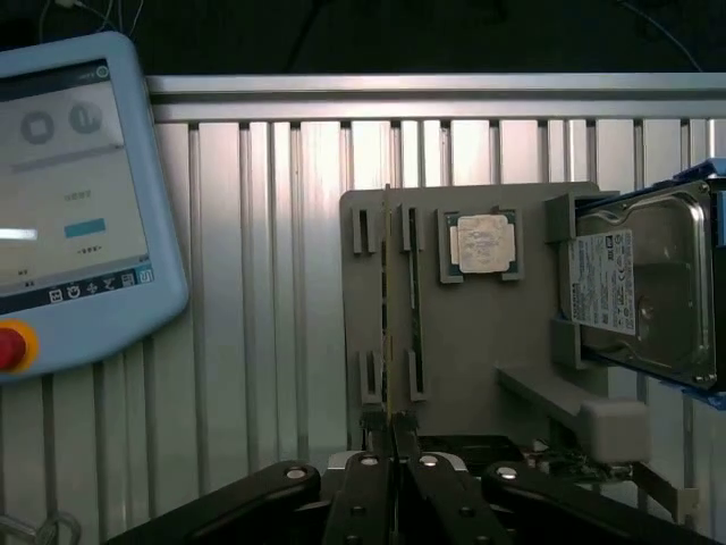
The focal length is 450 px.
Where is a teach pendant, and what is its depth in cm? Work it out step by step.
Location: (68, 193)
Edges: (93, 34), (93, 360)
Apparent span = 360 - 34 = 326 px
Physical span ~ 23.0 cm
Distance from the camera = focal length * physical span / apparent span = 450 * 23.0 / 326 = 31.7 cm
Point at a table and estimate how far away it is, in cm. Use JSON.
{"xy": [262, 284], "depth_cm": 35.0}
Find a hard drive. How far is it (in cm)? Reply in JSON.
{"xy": [640, 284], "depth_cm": 24.8}
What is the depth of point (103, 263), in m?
0.31
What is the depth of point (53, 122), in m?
0.32
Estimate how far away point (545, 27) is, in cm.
120.0
